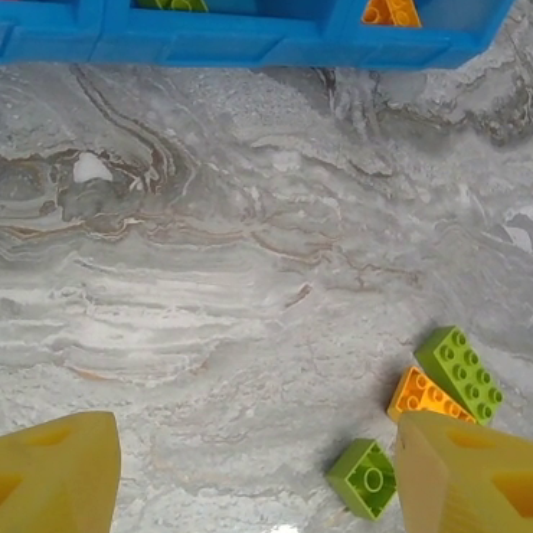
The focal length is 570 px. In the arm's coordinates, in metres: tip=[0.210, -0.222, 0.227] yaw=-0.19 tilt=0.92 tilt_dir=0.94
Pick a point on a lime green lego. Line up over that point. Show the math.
Lime green lego: at (362, 477)
Where the gripper would land: (41, 438)
Error right in the image ≈ 0.174 m
Error up in the image ≈ -0.021 m
Image right, in the arm's axes = (cos(yaw), sin(yaw)) = (cos(-0.19), sin(-0.19)) = (0.982, -0.189)
Image up, in the arm's axes = (-sin(yaw), cos(yaw)) = (0.189, 0.982)
Move = error right × image right + error up × image up = 0.174 × (0.982, -0.189) + (-0.021) × (0.189, 0.982) = (0.167, -0.054) m
Target = tip + move = (0.210, -0.222) + (0.167, -0.054) = (0.377, -0.276) m
Length of the move = √(0.167² + (-0.054)²) = 0.176 m
Lined up to begin with (within 0.02 m)? 0.176 ≥ 0.02, so no
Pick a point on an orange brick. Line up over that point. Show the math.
Orange brick: at (417, 393)
Where the gripper would land: (41, 438)
Error right in the image ≈ 0.225 m
Error up in the image ≈ 0.028 m
Image right, in the arm's axes = (cos(yaw), sin(yaw)) = (cos(-0.19), sin(-0.19)) = (0.982, -0.189)
Image up, in the arm's axes = (-sin(yaw), cos(yaw)) = (0.189, 0.982)
Move = error right × image right + error up × image up = 0.225 × (0.982, -0.189) + 0.028 × (0.189, 0.982) = (0.226, -0.015) m
Target = tip + move = (0.210, -0.222) + (0.226, -0.015) = (0.436, -0.237) m
Length of the move = √(0.226² + (-0.015)²) = 0.226 m
Lined up to begin with (within 0.02 m)? 0.226 ≥ 0.02, so no
